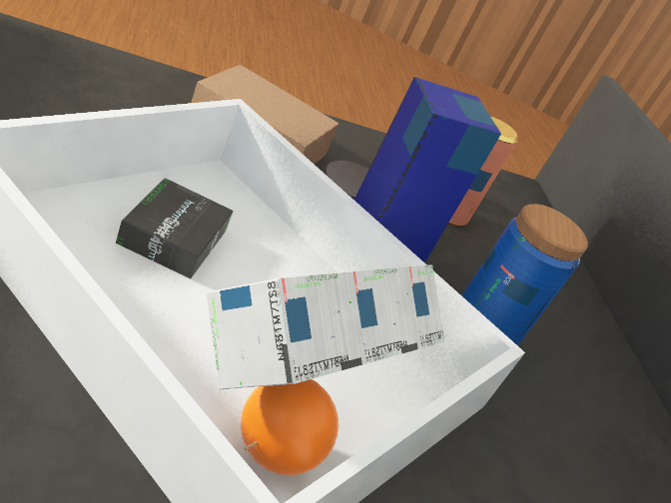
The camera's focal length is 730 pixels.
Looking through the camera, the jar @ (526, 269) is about 66.6cm away.
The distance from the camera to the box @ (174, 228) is 64.6cm.
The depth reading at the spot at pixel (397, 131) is 69.7cm.
